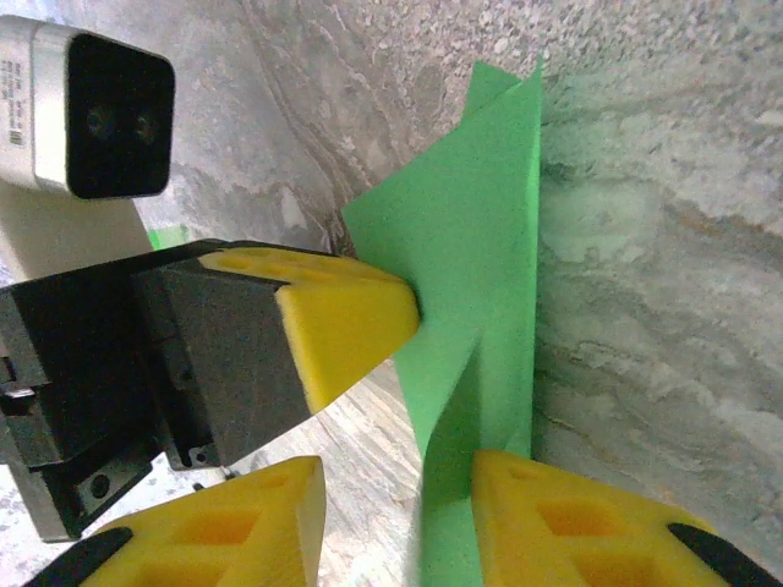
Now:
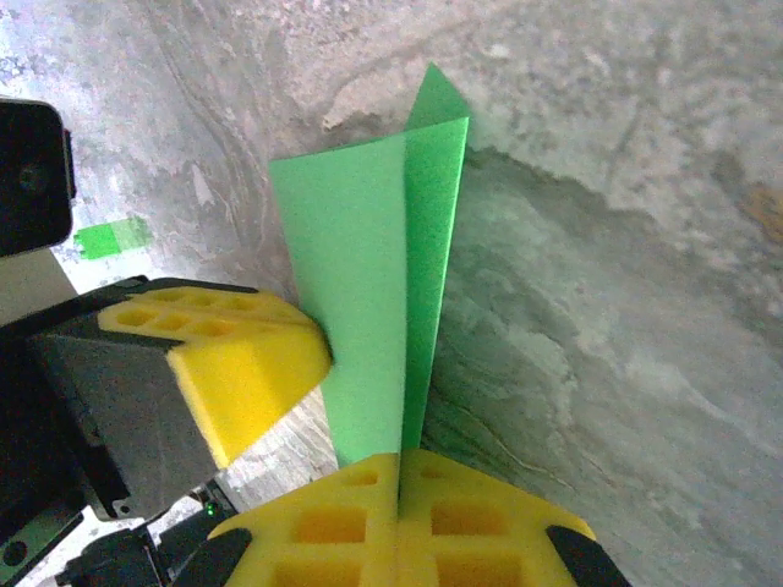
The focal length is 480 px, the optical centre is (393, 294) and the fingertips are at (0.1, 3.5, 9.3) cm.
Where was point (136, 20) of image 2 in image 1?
[234, 40]
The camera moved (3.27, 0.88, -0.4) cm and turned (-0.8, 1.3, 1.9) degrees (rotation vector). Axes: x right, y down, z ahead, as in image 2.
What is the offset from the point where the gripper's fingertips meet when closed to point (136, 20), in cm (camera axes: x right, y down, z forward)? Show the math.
Match in image 1: (234, 40)
Lens distortion: small
With the camera's turn undone = (234, 40) rotated by (0.8, -1.3, -1.9) degrees = (212, 35)
Shift in x = 212 - 136 = 76 px
Pixels from centre = 212 - 393 = -181 px
Depth = (focal length * move right - pixels from centre * move ahead) / shift = (480 * 3.27 - (-181) * (-0.4)) / 76 = (1569.6 - 72.4) / 76 = 1497.2 / 76 = 19.7 cm
Right of the camera ~ -10.7 cm
Down from the camera ~ -11.4 cm
Offset = (right, down, depth) - fingertips = (-10.7, -11.4, 19.7) - (0.1, 3.5, 9.3) = (-10.8, -14.9, 10.4) cm
Would closing now pinch that exact spot? no
